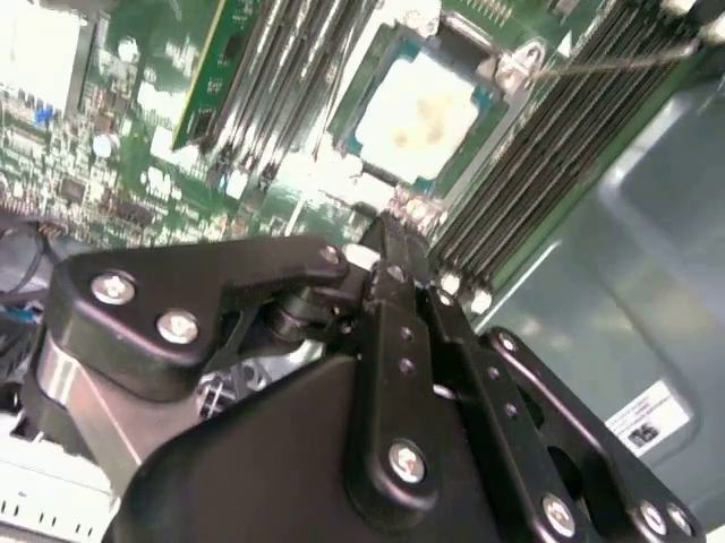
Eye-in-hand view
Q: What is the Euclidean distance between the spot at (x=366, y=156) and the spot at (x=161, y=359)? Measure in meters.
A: approximately 0.158 meters
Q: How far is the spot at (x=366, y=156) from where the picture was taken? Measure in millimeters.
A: approximately 205 millimeters
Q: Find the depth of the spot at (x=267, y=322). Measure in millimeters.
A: approximately 109 millimeters
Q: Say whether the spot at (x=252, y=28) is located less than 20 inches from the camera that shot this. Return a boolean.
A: true
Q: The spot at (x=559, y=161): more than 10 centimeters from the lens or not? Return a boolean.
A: true
